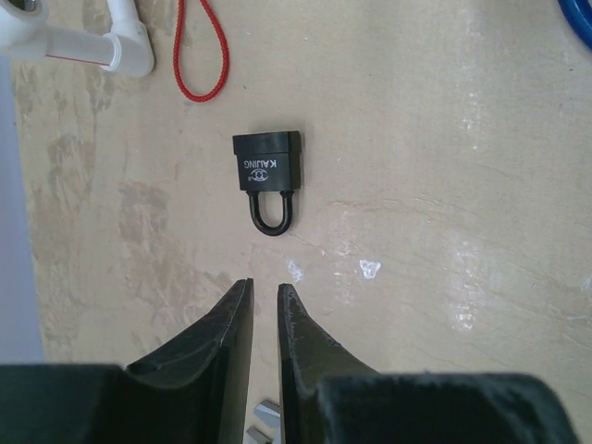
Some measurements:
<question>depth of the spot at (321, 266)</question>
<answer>0.34 m</answer>
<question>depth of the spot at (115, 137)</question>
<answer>0.45 m</answer>
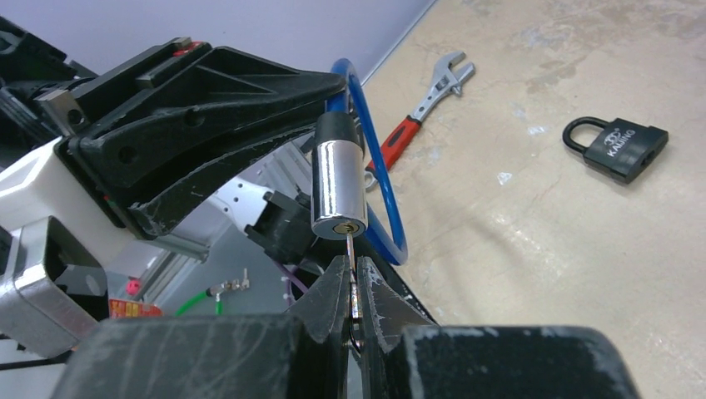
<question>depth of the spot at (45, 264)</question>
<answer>0.13 m</answer>
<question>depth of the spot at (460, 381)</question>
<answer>0.03 m</answer>
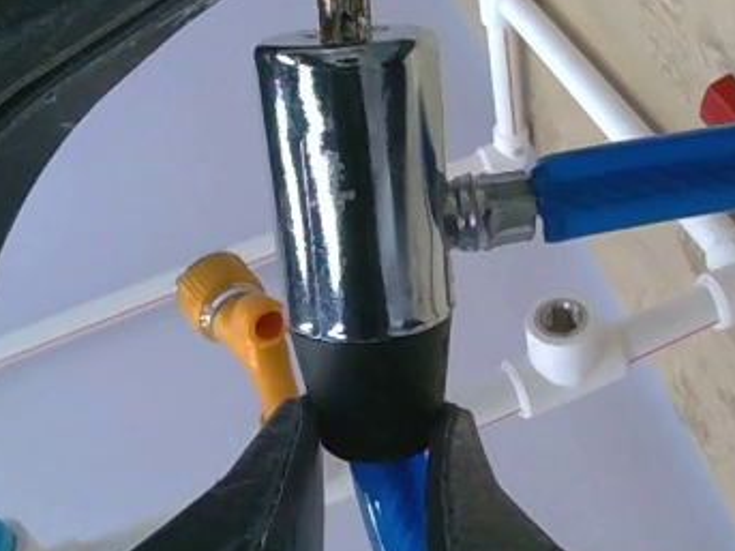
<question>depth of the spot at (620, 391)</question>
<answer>0.82 m</answer>
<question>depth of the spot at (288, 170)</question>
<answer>0.12 m</answer>
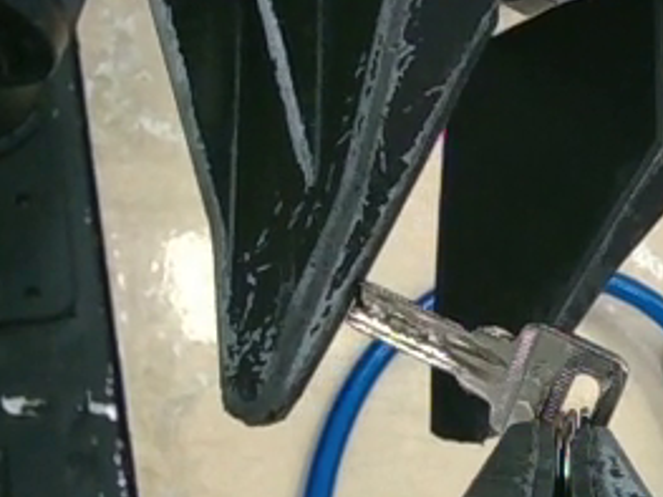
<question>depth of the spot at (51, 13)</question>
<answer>0.38 m</answer>
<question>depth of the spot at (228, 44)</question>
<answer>0.18 m</answer>
